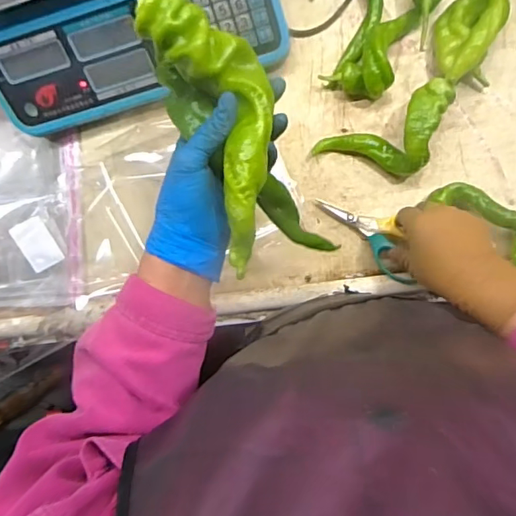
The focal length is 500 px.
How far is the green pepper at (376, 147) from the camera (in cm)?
55.3
